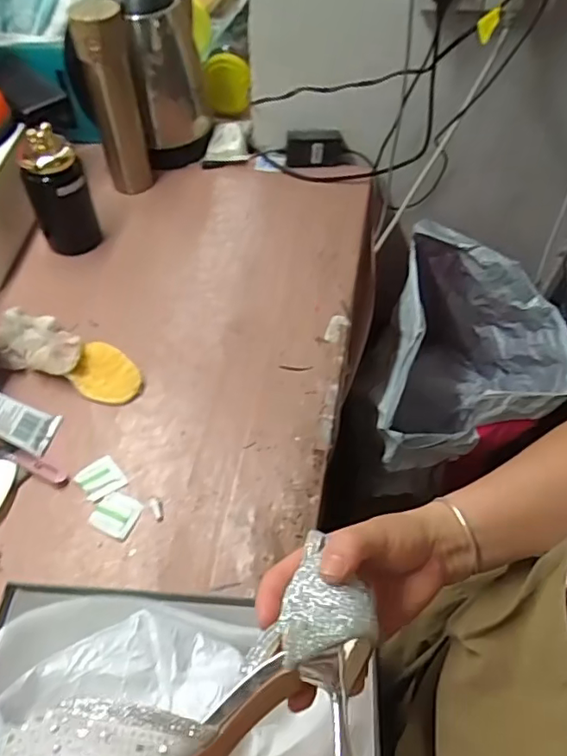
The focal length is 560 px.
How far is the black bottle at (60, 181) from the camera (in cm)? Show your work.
Opposite edges: (36, 126), (79, 254)
True size ≈ 17.8 cm
Size in pixels = √((79 − 36)² + (254 − 126)²) = 135 px
Depth = focal length × true size ÷ size in pixels = 560 × 17.8 ÷ 135 = 73.8 cm
